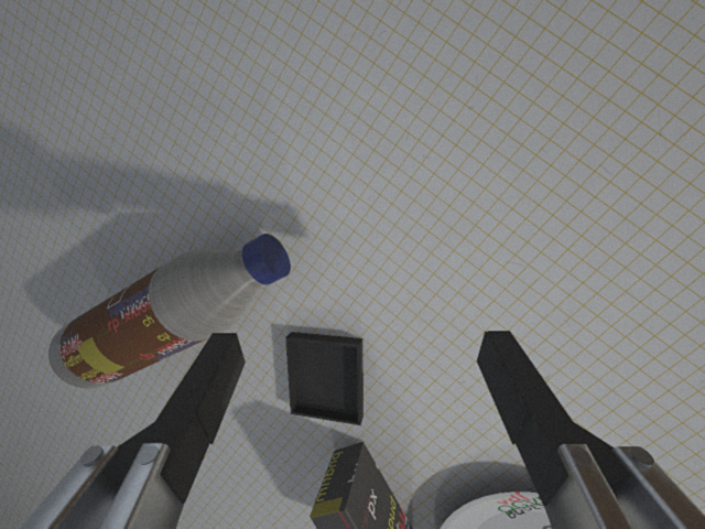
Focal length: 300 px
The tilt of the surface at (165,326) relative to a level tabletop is 19 deg.
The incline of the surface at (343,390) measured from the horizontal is 0 deg.
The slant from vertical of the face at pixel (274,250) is 0 deg.
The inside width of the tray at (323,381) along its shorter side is 5.2 cm.
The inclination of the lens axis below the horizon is 72 deg.
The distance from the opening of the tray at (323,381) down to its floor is 0.8 cm.
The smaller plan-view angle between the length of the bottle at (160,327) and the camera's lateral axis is 27 deg.
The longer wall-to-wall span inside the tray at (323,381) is 6.0 cm.
